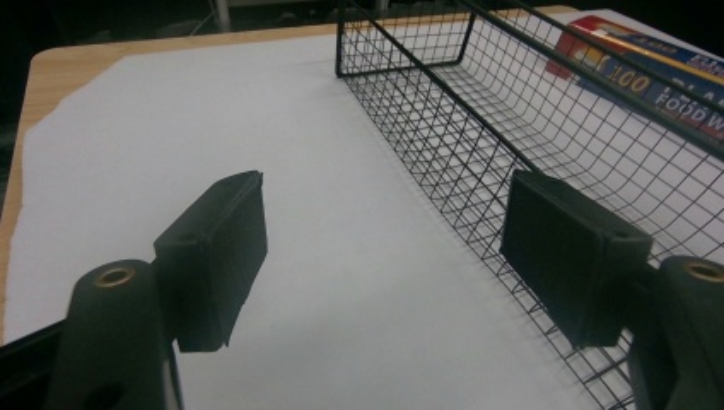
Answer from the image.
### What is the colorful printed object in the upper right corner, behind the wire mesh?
A red, yellow and blue box

### What's the distance from my viewpoint to point <451, 287>? Reply in plain English.
Point <451, 287> has a depth from the camera of 8 inches.

### Estimate the distance between the camera and point <38, 296>. Reply in plain English.
The range from the camera to point <38, 296> is 7 inches.

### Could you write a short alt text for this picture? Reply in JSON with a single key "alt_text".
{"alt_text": "Two dark gripper fingers above a white-covered wooden table, with a black wire basket and a colorful box on the right"}

### How far back from the lens is point <444, 110>? Reply in plain English.
From the look of it, point <444, 110> is 14 inches from the camera.

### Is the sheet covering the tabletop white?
Yes, it's white.

